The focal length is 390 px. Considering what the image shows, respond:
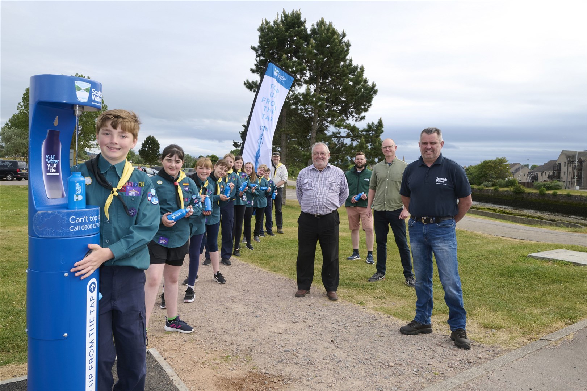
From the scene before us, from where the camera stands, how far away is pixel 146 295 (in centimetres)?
369

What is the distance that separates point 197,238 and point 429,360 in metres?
3.03

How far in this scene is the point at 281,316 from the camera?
480 centimetres

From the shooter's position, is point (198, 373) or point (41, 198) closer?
point (41, 198)

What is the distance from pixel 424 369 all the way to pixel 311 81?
20216 millimetres

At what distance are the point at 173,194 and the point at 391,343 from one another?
2761 mm

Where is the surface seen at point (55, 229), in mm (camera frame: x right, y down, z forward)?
(-1224, 174, 1982)

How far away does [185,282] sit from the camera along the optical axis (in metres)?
6.00

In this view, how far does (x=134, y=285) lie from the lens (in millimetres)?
2379

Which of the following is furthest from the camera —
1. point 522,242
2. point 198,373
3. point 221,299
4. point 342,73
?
point 342,73

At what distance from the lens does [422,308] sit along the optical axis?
433 cm

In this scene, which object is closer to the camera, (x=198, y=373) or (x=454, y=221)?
(x=198, y=373)

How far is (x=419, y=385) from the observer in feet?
10.5

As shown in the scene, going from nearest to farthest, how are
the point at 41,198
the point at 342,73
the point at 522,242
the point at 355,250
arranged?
1. the point at 41,198
2. the point at 355,250
3. the point at 522,242
4. the point at 342,73

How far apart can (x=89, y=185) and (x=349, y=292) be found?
4358 millimetres

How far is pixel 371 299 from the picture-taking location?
5512 millimetres

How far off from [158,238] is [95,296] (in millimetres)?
1613

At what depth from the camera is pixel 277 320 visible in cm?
466

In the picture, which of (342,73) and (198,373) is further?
(342,73)

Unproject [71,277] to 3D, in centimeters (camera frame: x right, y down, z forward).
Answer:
(-117, 44, 204)

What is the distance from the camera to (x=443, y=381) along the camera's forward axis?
10.6ft

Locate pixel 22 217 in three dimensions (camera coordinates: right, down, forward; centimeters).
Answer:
(-842, 68, 1196)

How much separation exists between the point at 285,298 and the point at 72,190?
12.9 ft
